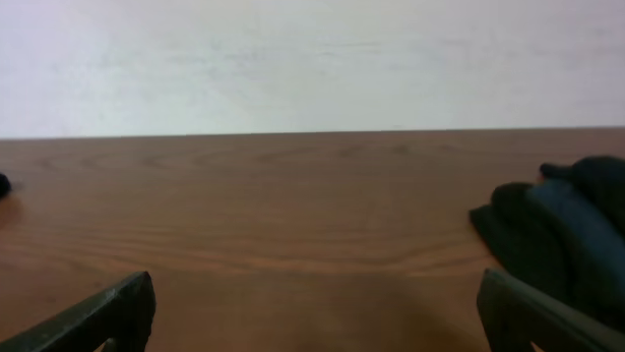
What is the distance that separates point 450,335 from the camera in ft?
0.854

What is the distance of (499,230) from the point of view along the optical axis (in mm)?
348

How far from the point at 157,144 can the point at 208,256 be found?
13.19 inches

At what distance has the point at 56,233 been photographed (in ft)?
1.291

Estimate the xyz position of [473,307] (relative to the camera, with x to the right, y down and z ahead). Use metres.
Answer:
(0.138, 0.113, 0.281)

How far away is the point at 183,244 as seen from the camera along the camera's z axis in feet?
1.200

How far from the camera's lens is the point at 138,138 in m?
0.629

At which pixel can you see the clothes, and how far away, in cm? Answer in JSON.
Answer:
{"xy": [570, 239], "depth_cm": 31.5}

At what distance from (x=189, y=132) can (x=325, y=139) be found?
0.857ft

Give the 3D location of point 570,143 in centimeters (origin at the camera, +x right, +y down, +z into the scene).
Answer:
(41.3, -5.1, 52.2)

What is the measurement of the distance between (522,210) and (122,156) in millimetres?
600

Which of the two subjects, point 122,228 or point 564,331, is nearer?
point 564,331

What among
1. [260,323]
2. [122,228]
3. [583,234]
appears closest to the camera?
[260,323]

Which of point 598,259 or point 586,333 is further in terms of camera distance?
point 598,259

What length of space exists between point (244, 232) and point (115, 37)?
0.423 meters

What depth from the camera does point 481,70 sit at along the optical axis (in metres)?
0.534

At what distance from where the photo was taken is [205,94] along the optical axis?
1.917 feet

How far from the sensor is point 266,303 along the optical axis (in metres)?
0.294
